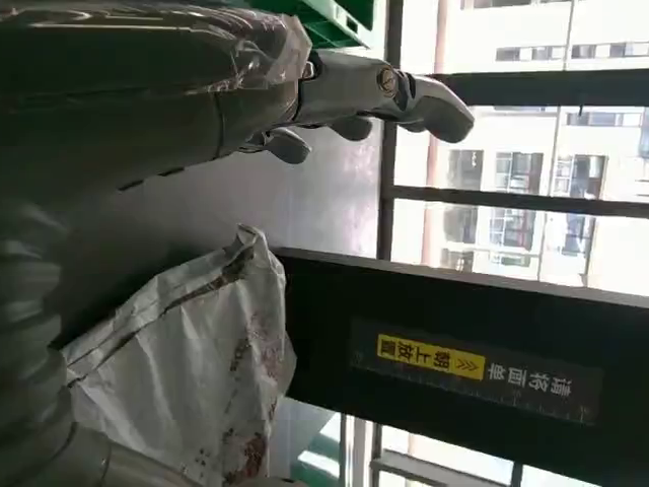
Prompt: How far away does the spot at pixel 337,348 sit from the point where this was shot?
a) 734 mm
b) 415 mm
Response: b

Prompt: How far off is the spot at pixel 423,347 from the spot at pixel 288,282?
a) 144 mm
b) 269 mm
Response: a

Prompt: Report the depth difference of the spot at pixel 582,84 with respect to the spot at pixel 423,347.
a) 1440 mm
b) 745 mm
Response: a

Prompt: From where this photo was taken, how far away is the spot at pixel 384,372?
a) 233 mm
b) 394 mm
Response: b

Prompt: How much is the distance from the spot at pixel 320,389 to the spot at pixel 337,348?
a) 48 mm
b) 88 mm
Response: a

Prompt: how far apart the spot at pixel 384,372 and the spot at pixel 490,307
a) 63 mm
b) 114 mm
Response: b

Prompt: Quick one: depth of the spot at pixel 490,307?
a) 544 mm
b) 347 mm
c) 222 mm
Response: b

